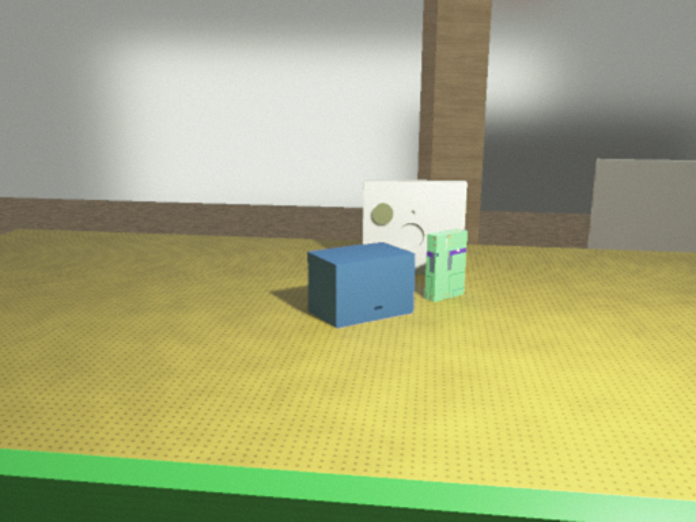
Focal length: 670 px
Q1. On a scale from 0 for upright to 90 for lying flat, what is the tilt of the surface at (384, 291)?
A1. about 0°

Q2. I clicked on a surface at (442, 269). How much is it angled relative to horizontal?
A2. about 90°

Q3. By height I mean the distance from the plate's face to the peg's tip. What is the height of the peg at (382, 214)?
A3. about 0.7 centimetres

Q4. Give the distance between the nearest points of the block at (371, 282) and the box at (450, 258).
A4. about 5.0 centimetres

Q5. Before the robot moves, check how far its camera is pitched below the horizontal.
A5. about 15°

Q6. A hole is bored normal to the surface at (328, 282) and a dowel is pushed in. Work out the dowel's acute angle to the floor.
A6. about 0°

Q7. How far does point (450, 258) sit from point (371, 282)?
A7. about 15.1 centimetres

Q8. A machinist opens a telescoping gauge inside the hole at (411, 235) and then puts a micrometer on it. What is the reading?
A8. about 4.2 centimetres

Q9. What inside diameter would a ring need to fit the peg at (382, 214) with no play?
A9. about 3.4 centimetres

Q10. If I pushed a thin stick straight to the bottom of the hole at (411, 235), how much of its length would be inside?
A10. about 0.8 centimetres

